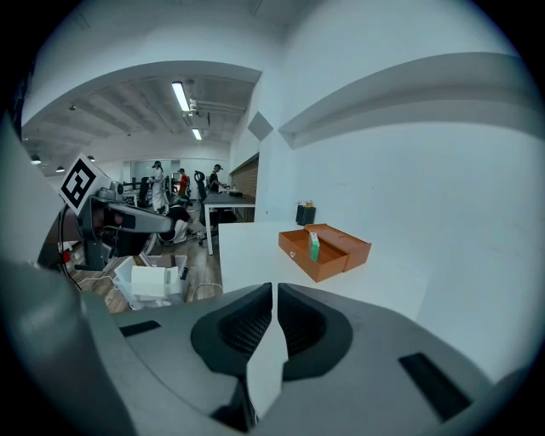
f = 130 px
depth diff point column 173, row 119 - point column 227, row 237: 300 cm.
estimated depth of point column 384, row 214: 46 cm.
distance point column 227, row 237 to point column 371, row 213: 69 cm.
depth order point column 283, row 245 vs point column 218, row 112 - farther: Point column 218, row 112.
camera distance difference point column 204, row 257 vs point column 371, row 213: 123 cm.
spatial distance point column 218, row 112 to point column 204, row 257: 407 cm.
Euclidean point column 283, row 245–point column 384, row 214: 47 cm.
